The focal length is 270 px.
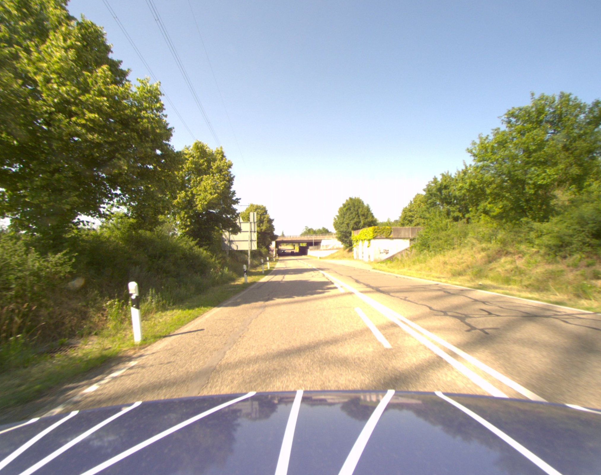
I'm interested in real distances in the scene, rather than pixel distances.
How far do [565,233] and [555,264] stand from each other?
4.15ft

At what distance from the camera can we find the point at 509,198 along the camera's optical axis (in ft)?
40.6

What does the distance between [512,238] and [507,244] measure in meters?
1.72

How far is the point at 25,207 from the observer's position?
7.23 m

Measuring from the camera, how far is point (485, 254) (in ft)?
48.6

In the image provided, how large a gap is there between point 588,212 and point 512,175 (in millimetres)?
3018

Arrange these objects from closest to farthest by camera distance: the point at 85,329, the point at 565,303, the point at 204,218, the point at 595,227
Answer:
1. the point at 85,329
2. the point at 565,303
3. the point at 595,227
4. the point at 204,218

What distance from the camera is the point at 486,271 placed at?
13025 millimetres

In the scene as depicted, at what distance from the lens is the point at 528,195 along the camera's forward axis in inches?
480

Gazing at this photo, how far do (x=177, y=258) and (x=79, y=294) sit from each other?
4471 mm

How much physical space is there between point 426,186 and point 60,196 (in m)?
27.4

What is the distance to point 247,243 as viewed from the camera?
84.6 feet

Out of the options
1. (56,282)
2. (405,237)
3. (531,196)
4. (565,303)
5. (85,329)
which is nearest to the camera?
(85,329)

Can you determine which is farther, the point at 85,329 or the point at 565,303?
the point at 565,303

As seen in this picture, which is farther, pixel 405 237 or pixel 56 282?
pixel 405 237

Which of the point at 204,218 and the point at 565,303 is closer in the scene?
the point at 565,303

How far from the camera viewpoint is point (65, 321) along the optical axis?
6.18 metres

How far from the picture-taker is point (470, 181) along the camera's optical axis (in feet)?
46.0

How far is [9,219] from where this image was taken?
8588 millimetres

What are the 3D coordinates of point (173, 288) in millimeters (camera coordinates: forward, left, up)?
(10149, 4834, -1964)

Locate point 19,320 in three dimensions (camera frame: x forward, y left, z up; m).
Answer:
(5.68, 6.03, -1.80)

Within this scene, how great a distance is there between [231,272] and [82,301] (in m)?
11.4

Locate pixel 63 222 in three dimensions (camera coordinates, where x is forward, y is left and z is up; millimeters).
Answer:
(7529, 6578, 391)
